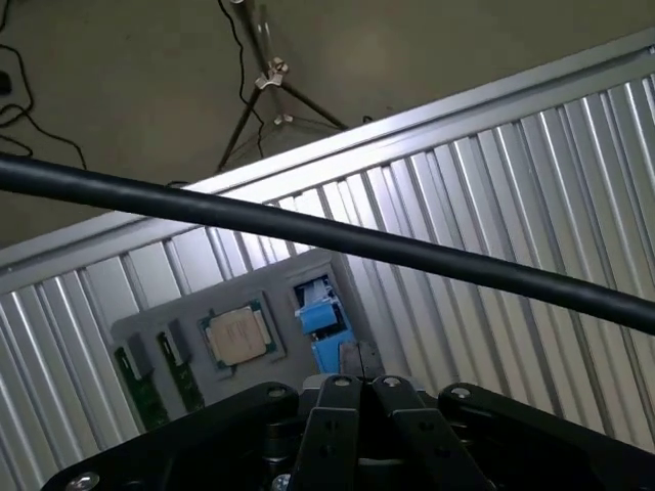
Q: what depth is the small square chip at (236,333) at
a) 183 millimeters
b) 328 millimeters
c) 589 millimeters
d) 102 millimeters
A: b
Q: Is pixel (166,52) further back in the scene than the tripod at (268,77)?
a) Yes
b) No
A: a
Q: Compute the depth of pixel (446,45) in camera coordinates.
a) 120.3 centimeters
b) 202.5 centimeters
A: a
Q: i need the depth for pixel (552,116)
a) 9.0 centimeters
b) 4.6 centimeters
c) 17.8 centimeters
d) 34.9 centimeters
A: d
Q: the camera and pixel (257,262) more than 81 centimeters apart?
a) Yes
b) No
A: b
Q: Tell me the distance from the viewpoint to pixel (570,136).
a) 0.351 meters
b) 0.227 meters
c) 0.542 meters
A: a
